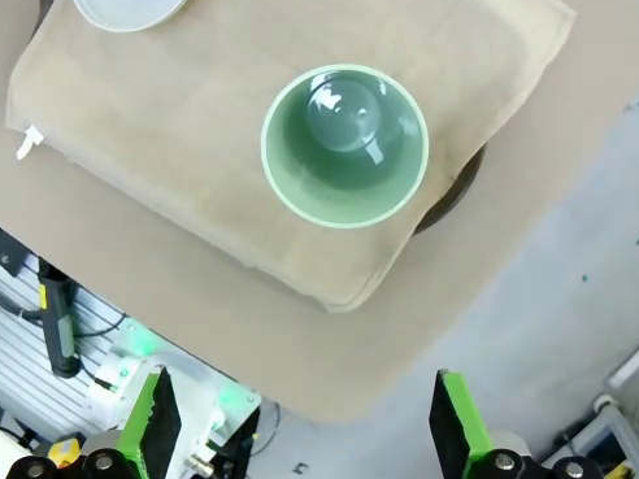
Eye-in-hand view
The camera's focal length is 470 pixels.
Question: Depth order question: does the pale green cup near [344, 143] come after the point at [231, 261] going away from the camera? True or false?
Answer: False.

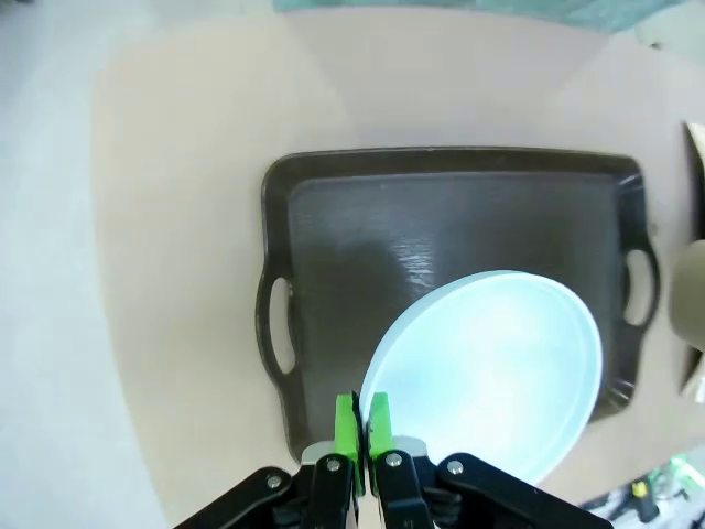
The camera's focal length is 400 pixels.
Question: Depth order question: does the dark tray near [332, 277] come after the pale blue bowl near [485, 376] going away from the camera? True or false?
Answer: True.

